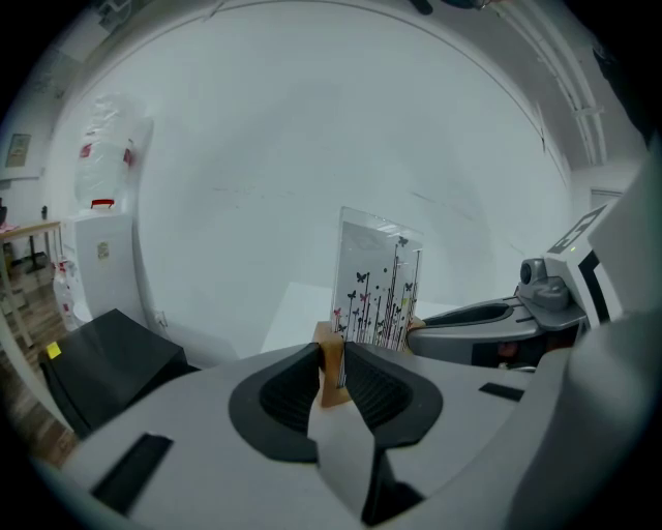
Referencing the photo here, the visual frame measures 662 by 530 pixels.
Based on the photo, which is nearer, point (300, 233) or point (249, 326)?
point (300, 233)

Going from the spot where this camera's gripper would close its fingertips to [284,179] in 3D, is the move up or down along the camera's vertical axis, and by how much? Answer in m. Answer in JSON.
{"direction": "up", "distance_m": 0.320}

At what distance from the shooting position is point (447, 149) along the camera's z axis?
44.2cm

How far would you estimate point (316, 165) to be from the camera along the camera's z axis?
43.5 cm

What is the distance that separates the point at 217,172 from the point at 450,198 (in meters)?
0.85

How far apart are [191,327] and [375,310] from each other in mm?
830

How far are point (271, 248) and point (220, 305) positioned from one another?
0.32 metres

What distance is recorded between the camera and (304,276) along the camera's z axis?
20.60 inches

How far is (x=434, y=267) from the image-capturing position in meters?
0.56

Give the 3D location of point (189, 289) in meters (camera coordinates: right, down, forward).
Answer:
(-0.568, 0.096, 0.499)

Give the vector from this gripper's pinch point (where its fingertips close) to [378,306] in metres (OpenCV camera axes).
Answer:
(0.030, -0.020, 0.011)

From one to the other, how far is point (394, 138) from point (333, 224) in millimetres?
374

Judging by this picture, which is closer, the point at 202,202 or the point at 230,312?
the point at 202,202

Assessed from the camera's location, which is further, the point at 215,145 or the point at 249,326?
the point at 249,326

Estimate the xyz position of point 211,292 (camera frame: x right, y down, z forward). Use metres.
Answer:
(-0.459, 0.104, 0.510)

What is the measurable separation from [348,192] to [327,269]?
0.26 m

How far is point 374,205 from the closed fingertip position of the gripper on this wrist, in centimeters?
46.8

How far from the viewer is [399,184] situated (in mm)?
470

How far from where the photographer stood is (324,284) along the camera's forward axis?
536 millimetres

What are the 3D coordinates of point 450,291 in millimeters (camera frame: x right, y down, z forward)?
(533, 116, 595)

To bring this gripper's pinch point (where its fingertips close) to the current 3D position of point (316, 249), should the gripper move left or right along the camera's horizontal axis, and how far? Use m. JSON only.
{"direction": "left", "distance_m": 0.057}

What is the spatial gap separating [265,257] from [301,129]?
43.2 cm

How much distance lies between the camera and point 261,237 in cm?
47.8

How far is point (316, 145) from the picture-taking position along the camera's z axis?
16.44 inches

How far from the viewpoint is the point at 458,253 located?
21.90 inches
